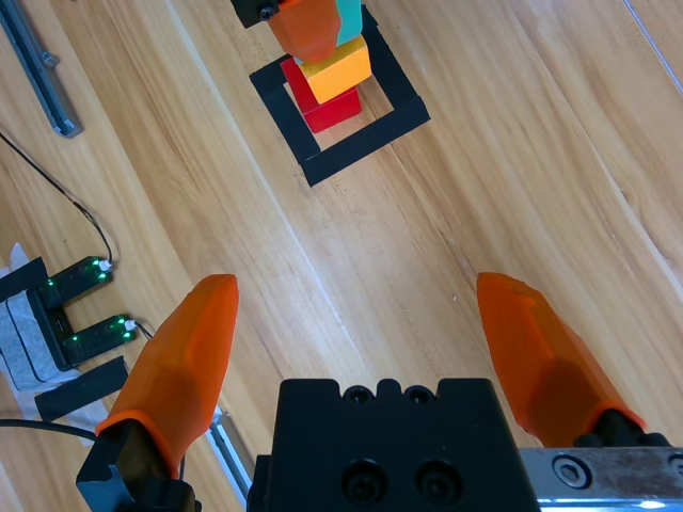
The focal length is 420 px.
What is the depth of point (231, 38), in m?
0.327
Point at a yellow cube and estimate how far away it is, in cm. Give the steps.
Location: (331, 77)
Endpoints: (309, 85), (369, 54)
Span in pixels = √((369 - 309)² + (85 - 54)²) = 68 px
Actual span ≈ 4.0 cm
Depth = focal length × actual span / span in pixels = 420 × 4.0 / 68 = 24.7 cm
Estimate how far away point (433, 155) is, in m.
0.306
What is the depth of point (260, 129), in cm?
32.4
